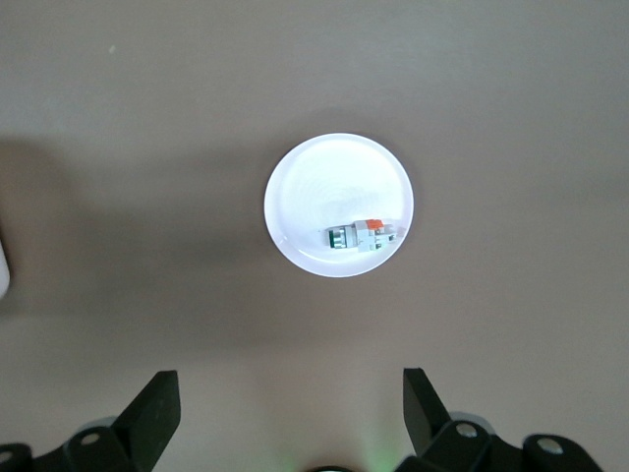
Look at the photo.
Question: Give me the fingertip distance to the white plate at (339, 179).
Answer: 13.2 inches.

